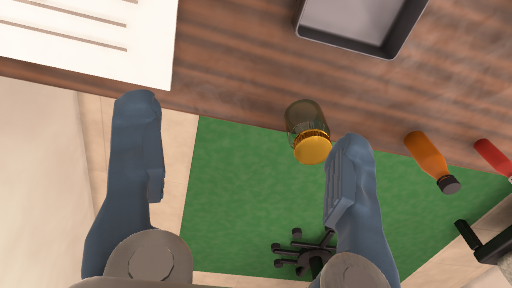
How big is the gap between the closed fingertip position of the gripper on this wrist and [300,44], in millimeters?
344

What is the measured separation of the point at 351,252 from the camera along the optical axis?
0.268 feet

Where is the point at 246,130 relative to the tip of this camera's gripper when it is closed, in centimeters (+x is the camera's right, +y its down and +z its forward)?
(-4.5, -6.3, 130.4)

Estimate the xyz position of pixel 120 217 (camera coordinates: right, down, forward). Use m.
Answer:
(-0.033, 0.018, 0.069)

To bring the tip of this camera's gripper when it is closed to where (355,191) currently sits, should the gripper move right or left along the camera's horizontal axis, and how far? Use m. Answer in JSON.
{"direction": "right", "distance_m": 0.037}

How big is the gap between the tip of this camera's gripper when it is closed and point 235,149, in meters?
1.385

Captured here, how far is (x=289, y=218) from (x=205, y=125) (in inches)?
35.68

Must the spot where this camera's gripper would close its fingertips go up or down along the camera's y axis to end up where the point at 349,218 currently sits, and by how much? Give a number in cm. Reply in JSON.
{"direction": "down", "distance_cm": 3.0}

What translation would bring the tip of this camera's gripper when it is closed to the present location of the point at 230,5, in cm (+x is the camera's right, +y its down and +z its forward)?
(-3.2, -18.6, 26.7)

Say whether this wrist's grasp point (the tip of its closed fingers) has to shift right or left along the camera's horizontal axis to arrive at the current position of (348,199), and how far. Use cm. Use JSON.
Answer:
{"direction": "right", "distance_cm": 3.3}

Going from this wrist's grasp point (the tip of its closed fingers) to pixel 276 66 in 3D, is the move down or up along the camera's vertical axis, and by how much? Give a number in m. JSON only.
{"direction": "up", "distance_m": 0.117}

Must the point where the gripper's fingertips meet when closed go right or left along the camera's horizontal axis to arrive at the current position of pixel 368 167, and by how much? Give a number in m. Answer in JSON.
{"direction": "right", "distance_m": 0.047}

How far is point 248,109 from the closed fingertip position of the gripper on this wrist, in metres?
0.378

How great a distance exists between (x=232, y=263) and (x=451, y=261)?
5.969 feet

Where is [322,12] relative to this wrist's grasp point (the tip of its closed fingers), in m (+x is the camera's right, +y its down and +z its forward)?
(0.096, -0.179, 0.274)

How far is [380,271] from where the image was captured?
7.5cm

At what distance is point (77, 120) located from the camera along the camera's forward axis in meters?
1.338

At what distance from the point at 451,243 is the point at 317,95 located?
236.3cm

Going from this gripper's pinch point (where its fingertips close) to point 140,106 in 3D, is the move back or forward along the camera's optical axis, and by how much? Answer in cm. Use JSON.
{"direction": "back", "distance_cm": 2.4}

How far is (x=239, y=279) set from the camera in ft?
8.005
